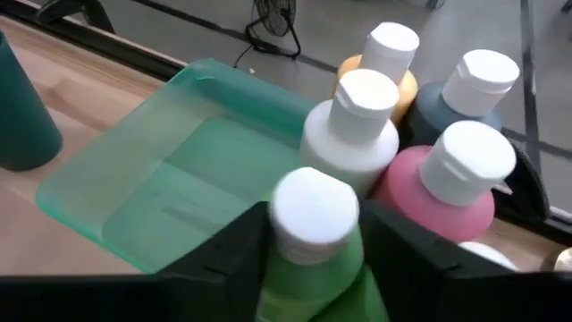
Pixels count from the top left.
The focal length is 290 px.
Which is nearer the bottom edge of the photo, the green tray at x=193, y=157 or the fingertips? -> the fingertips
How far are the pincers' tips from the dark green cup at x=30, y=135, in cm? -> 27.6cm
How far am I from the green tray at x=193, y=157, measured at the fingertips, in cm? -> 21.6cm
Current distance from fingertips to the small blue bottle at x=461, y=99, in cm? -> 10.2cm
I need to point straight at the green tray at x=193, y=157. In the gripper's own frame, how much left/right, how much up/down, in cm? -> left 11.1cm and down 4.4cm
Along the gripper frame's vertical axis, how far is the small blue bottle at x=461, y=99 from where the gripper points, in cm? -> up 3.3cm
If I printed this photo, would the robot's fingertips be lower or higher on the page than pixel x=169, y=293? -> higher
